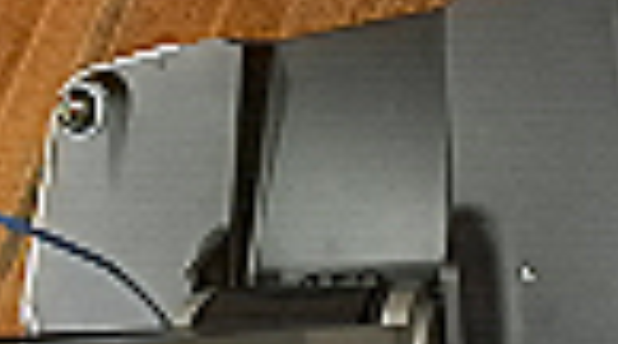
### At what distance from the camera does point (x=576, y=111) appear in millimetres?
386 mm

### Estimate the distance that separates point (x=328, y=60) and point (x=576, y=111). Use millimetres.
237 mm

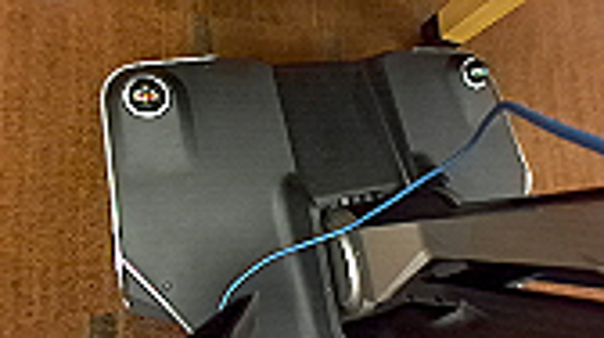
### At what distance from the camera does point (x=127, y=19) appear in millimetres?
681 mm

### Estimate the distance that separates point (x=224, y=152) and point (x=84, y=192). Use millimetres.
380 mm

